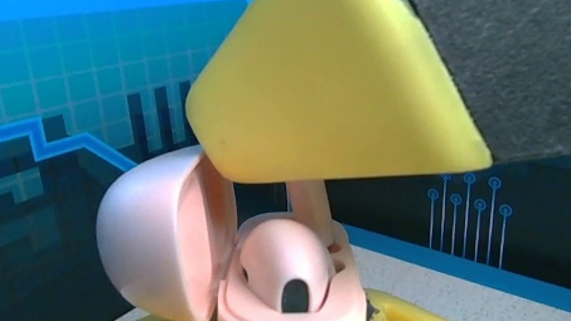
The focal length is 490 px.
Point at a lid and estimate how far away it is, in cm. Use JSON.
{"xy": [167, 214], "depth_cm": 5.9}
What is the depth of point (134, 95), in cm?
64.4
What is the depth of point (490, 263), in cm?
74.5
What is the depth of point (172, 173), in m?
0.065
